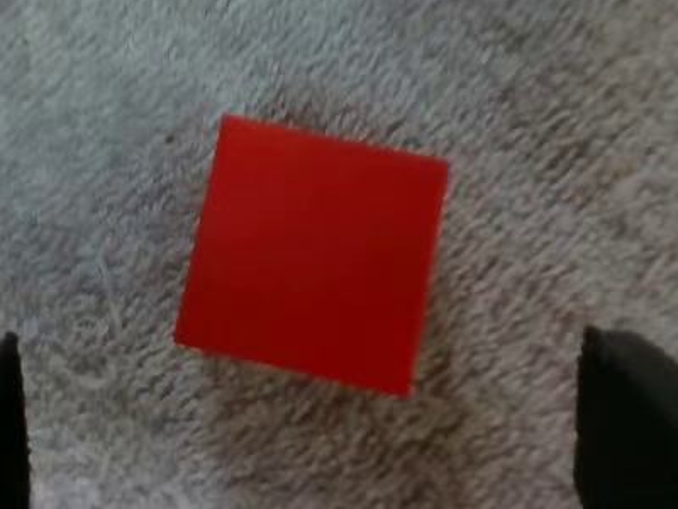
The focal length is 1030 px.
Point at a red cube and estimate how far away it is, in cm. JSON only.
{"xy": [307, 280], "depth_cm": 16.7}
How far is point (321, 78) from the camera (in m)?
0.208
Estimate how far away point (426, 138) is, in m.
0.206
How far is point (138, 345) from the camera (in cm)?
20.2
